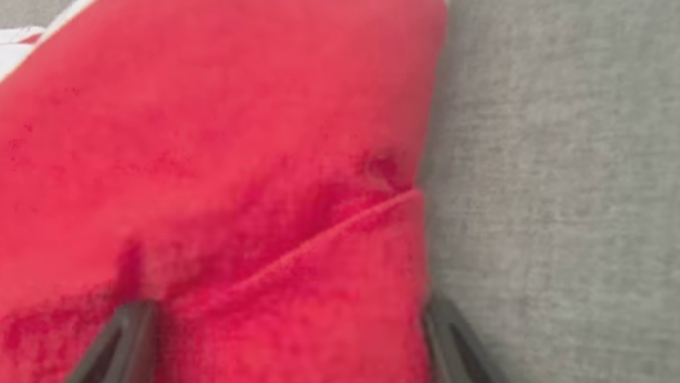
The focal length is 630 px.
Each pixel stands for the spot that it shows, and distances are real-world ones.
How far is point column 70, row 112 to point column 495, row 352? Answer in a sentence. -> distance from point column 70, row 112 to point column 495, row 352 is roughly 0.085 metres
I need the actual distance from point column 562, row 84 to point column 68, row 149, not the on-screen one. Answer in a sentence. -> The straight-line distance between point column 562, row 84 and point column 68, row 149 is 0.088 metres.
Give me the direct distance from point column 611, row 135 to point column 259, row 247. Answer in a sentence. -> The distance of point column 611, row 135 from point column 259, row 247 is about 0.058 metres.
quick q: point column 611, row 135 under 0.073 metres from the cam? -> nope
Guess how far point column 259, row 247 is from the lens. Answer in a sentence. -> Point column 259, row 247 appears at a camera distance of 0.100 metres.
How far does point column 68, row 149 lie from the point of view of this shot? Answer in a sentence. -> The estimated depth of point column 68, row 149 from the camera is 0.112 metres.
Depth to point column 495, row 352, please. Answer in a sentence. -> Looking through the camera, point column 495, row 352 is about 0.098 metres away.
